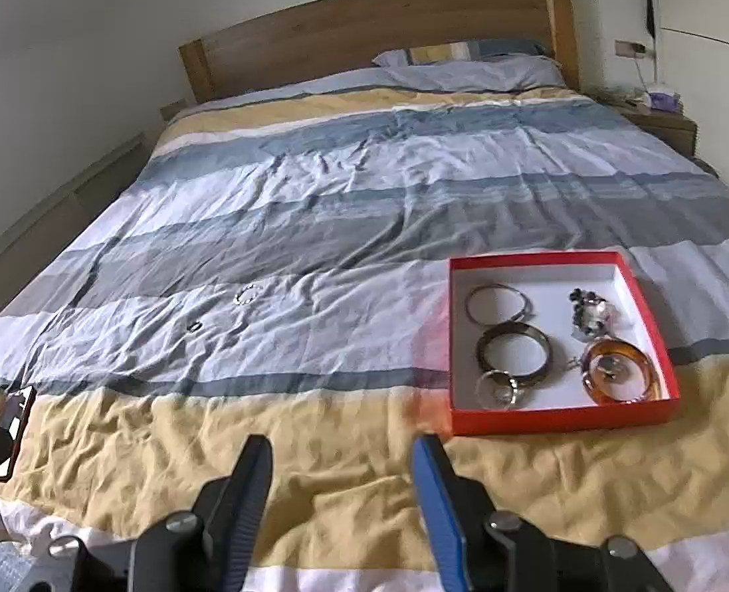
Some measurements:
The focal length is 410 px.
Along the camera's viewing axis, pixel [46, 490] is 32.1 centimetres out.
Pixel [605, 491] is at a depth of 24.1 centimetres.
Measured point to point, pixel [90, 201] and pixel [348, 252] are 173.5 centimetres apart.
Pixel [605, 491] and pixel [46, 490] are 56.1 centimetres apart.
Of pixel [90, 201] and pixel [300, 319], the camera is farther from pixel [90, 201].
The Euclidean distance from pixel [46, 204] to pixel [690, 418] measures 207.0 centimetres.
